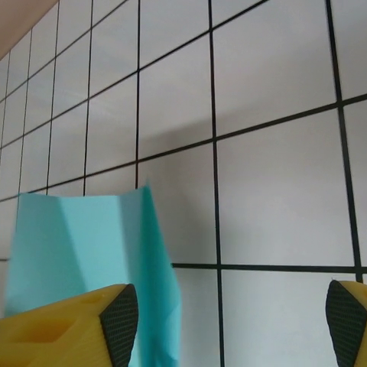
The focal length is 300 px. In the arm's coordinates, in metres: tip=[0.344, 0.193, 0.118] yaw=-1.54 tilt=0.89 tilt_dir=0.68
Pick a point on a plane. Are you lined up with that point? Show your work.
Plane: pixel (73, 245)
Spot straight below the gripper: (340, 273)
Offset right in the picture ≈ -0.141 m
Offset up in the picture ≈ 0.019 m
Picture right, in the arm's axes = (cos(yaw), sin(yaw)) = (cos(-1.54), sin(-1.54)) = (0.031, -1.000)
Picture up, in the arm's axes = (-sin(yaw), cos(yaw)) = (1.000, 0.031)
Move = offset right × picture right + offset up × picture up = -0.141 × (0.031, -1.000) + 0.019 × (1.000, 0.031) = (0.015, 0.142) m
Goal = tip + move = (0.344, 0.193) + (0.015, 0.142) = (0.359, 0.335) m
Length of the move = √(0.015² + 0.142²) = 0.143 m
Lined up (within 0.02 m)? 0.143 ≥ 0.02, so no
